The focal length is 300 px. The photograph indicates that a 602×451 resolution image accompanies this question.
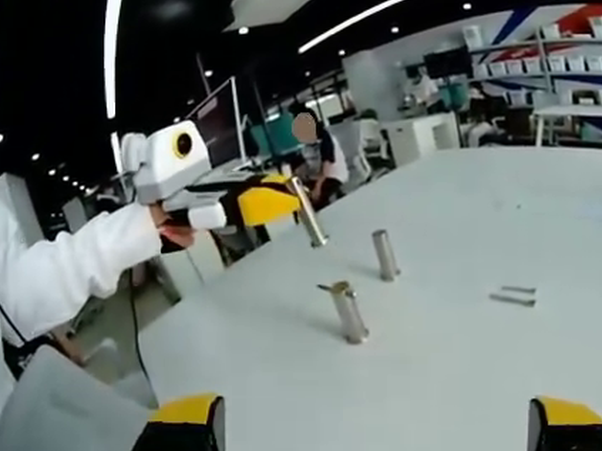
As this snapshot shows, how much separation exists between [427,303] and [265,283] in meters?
0.28

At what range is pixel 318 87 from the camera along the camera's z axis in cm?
576.2

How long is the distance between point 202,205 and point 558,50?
5.48 m

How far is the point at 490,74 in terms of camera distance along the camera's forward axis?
3938mm

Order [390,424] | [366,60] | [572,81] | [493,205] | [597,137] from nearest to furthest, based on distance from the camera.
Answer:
[390,424] → [493,205] → [597,137] → [572,81] → [366,60]

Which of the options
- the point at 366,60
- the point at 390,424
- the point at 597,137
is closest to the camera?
the point at 390,424

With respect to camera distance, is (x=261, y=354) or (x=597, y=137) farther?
(x=597, y=137)

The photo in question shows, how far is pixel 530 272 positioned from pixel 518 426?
20.0 cm

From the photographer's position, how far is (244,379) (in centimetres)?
29.1

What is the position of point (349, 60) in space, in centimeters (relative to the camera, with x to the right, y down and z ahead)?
(78.6, -330.7, 533.2)

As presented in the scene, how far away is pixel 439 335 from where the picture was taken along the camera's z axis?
24.6cm

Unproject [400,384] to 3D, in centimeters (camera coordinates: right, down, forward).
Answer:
(7.8, 13.0, 21.2)

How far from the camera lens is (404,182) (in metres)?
0.78

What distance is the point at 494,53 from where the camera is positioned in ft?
12.26

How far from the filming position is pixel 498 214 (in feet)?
1.39

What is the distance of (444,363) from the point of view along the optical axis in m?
0.21

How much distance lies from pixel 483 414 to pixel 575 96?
5288mm

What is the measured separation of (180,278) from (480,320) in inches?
79.67

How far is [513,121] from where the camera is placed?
3354 mm

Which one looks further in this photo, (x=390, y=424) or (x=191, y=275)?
(x=191, y=275)

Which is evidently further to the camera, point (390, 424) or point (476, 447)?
point (390, 424)

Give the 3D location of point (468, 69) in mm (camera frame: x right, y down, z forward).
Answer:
(1987, -2111, 3073)

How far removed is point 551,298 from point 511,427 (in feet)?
0.51
